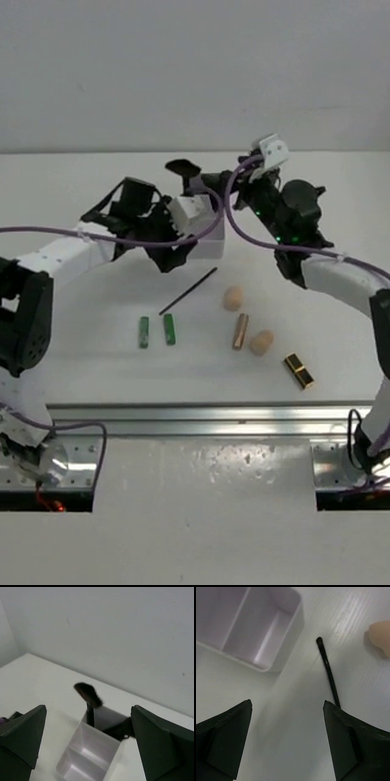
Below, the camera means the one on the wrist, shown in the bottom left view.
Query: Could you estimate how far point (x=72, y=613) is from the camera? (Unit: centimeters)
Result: roughly 51.7 cm
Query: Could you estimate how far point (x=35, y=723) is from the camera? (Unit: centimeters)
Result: roughly 11.9 cm
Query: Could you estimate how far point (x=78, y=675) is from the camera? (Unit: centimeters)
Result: roughly 63.9 cm
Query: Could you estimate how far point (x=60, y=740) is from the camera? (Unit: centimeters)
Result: roughly 42.1 cm
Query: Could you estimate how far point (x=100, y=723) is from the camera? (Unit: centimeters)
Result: roughly 37.9 cm
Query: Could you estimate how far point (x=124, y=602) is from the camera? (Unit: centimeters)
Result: roughly 40.9 cm
